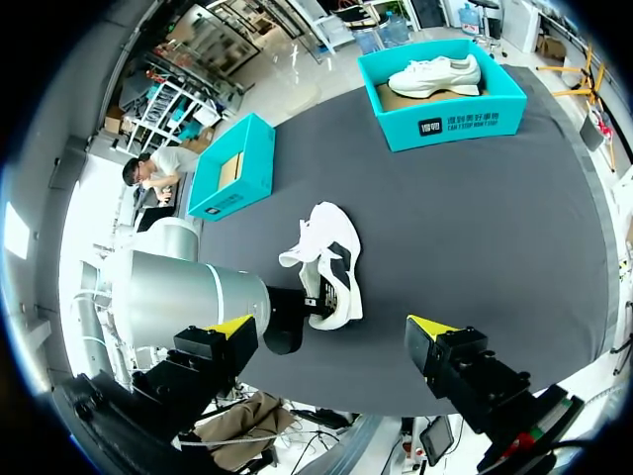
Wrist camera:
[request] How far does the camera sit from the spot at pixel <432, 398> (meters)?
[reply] 0.332
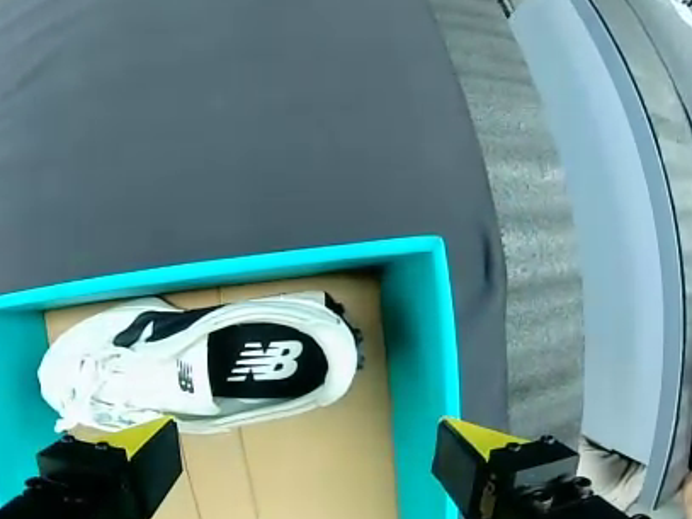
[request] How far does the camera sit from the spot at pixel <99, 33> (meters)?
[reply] 0.322
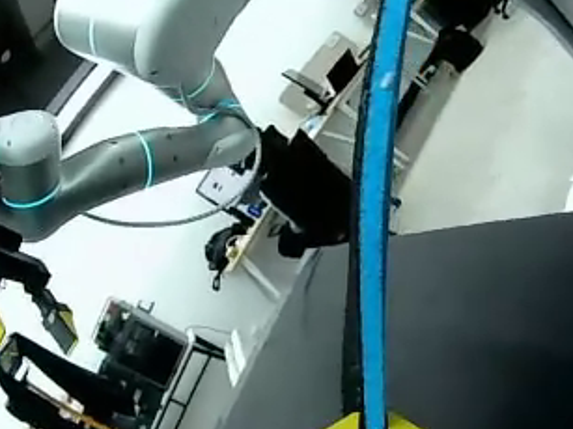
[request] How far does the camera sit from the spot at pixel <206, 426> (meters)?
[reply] 2.920
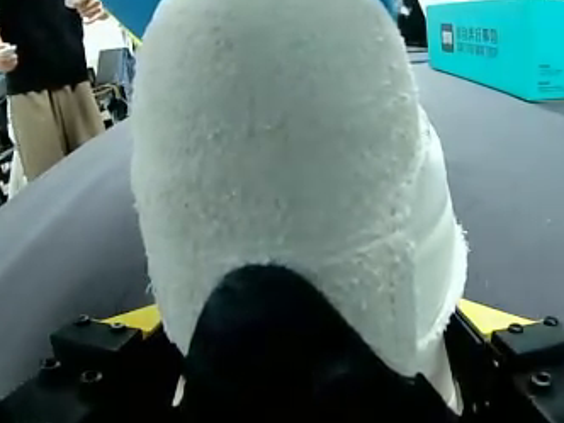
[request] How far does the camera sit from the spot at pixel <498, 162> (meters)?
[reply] 0.232
